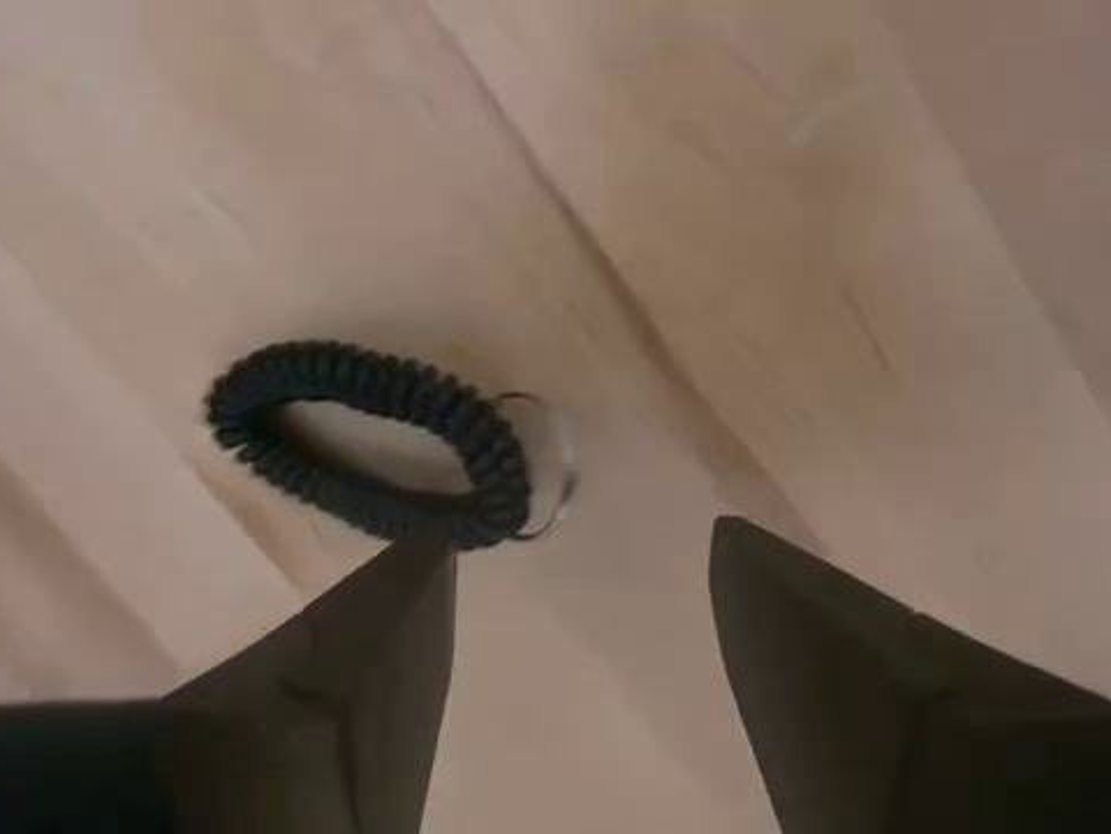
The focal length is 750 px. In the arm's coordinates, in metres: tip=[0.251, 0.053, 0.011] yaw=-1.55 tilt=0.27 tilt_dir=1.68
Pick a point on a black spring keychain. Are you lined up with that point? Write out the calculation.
Black spring keychain: at (297, 371)
Spot straight below the gripper: (614, 480)
Offset right in the picture ≈ -0.055 m
Offset up in the picture ≈ 0.017 m
Picture right, in the arm's axes = (cos(yaw), sin(yaw)) = (cos(-1.55), sin(-1.55)) = (0.021, -1.000)
Picture up, in the arm's axes = (-sin(yaw), cos(yaw)) = (1.000, 0.021)
Move = offset right × picture right + offset up × picture up = -0.055 × (0.021, -1.000) + 0.017 × (1.000, 0.021) = (0.016, 0.055) m
New position = tip + move = (0.251, 0.053) + (0.016, 0.055) = (0.267, 0.108) m
Distance to move = √(0.016² + 0.055²) = 0.057 m
Lined up (within 0.02 m)? 0.057 ≥ 0.02, so no
